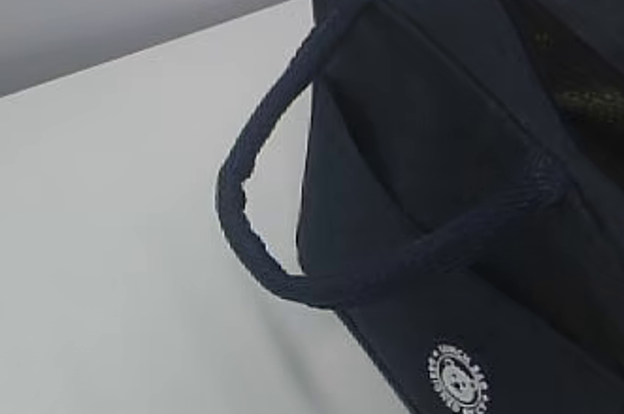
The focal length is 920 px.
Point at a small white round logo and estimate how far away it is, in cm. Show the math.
Position in the image: (460, 379)
Endpoints: (431, 350), (485, 413)
Span in pixels = sqrt((485 - 431)^2 + (413 - 350)^2) = 83 px
Real span: about 3.4 cm
Depth = focal length * real span / span in pixels = 920 * 3.4 / 83 = 37.7 cm
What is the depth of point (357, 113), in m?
0.37
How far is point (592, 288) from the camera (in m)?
0.29
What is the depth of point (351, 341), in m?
0.49
